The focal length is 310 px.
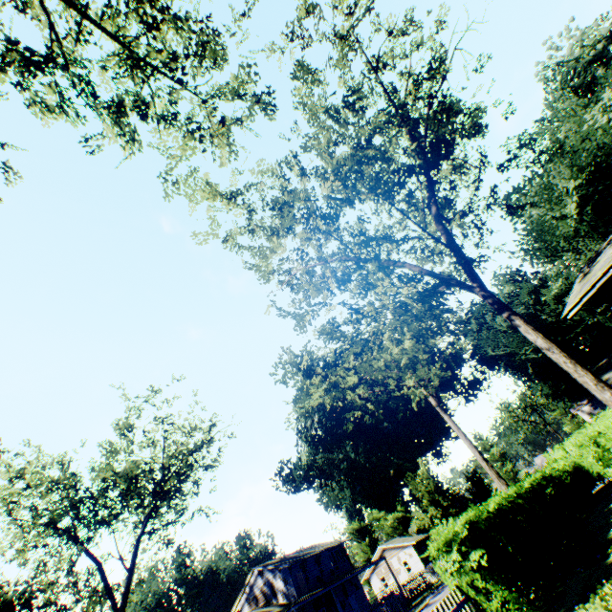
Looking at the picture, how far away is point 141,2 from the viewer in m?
7.15

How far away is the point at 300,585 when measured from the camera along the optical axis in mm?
33438

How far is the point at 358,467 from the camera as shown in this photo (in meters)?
36.2

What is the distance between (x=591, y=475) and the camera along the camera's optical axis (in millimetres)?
18984

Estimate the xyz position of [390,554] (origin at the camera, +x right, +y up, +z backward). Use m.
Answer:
(13.39, -39.25, -48.41)

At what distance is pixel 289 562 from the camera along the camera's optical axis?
33406mm

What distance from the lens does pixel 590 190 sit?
22.8m

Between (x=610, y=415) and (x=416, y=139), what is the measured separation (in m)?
20.2

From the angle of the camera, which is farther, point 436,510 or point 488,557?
point 436,510

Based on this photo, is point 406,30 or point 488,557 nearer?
point 488,557

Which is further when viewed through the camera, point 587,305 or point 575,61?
point 587,305

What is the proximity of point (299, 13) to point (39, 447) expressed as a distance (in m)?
37.1

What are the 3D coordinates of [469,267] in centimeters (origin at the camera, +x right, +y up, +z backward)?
(809, 191, -1510)

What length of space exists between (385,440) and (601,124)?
121 ft

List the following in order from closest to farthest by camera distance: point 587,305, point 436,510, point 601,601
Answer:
point 601,601 < point 436,510 < point 587,305

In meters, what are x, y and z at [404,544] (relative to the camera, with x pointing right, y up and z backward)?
(15.32, -36.94, -47.38)

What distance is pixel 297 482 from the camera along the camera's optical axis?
3903 centimetres

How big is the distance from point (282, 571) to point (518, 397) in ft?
172

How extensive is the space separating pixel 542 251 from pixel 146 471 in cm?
4566

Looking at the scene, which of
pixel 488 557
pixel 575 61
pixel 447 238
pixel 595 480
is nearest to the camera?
pixel 488 557

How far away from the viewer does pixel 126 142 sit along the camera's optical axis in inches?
324

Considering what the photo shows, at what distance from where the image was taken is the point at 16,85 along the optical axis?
816 centimetres

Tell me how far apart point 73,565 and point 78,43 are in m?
42.4
